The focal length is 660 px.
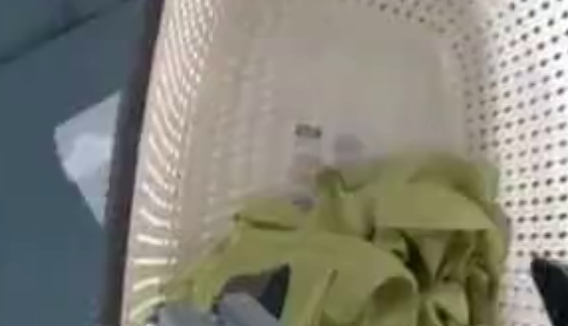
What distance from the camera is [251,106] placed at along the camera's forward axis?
52.7 centimetres

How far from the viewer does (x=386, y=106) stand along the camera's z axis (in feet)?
1.800

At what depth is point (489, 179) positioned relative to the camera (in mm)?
521

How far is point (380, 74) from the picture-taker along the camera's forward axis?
55.1 cm

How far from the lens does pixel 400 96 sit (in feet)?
1.809

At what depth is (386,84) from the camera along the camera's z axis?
55.1 centimetres

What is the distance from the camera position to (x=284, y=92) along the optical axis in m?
0.536

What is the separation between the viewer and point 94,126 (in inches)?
21.37

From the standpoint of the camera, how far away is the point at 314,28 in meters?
0.541
